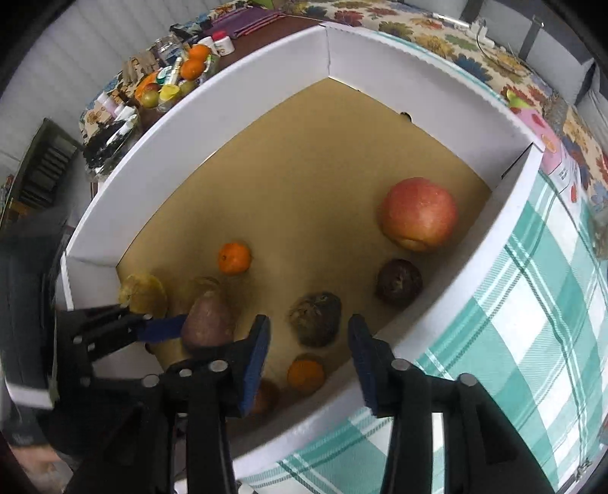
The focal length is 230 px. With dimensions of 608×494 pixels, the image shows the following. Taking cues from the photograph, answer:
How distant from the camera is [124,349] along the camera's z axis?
0.20 meters

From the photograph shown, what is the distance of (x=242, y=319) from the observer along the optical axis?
223 mm

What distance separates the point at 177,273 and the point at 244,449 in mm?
203

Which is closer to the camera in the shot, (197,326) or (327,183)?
(197,326)

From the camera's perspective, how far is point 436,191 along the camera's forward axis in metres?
0.16

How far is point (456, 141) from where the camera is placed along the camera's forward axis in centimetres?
20.8

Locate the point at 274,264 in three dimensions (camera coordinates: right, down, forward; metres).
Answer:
(-0.032, 0.003, 0.229)

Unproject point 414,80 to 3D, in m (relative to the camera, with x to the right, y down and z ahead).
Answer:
(0.120, -0.204, 0.185)

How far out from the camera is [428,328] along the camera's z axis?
0.360 feet

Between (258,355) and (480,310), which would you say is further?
(480,310)

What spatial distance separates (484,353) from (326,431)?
7.50 inches

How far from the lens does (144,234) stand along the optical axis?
10.52 inches

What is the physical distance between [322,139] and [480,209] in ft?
0.67

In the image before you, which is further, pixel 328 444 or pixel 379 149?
pixel 379 149

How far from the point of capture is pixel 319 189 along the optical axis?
0.24 meters

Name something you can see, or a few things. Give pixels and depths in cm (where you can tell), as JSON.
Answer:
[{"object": "green-and-white checked cloth", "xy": [532, 323]}, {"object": "dark purple round fruit", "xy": [398, 280], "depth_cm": 18.5}, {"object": "white cardboard box", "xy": [388, 49]}, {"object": "small orange mandarin", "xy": [235, 258], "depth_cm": 21.4}, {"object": "wrinkled brown-green round fruit", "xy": [315, 317], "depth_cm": 19.9}, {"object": "large red apple", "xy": [418, 213], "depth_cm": 16.0}]

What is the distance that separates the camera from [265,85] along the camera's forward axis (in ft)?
0.77

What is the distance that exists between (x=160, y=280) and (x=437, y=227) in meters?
0.30
